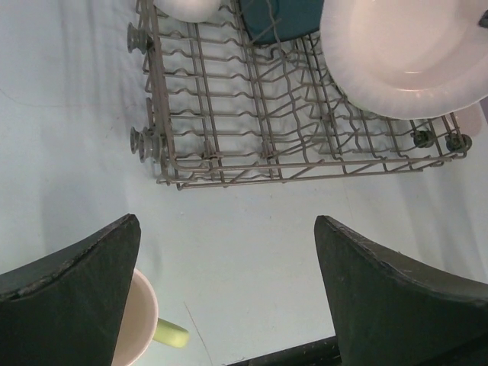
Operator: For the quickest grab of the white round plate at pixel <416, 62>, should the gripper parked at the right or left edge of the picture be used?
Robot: right
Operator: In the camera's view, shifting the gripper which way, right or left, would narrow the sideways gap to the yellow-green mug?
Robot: left
